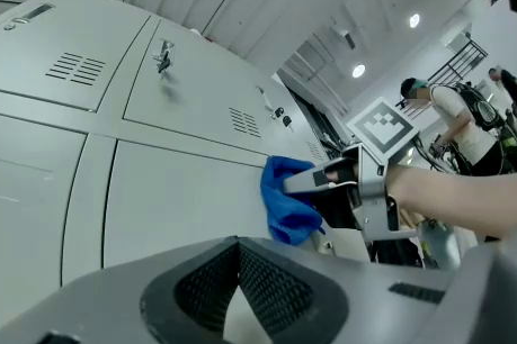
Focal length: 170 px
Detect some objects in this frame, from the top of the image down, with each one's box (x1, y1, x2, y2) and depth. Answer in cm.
- white metal locker: [125, 20, 275, 154], 31.8 cm
- white metal locker: [260, 78, 327, 164], 46.1 cm
- white metal locker: [104, 141, 270, 268], 15.4 cm

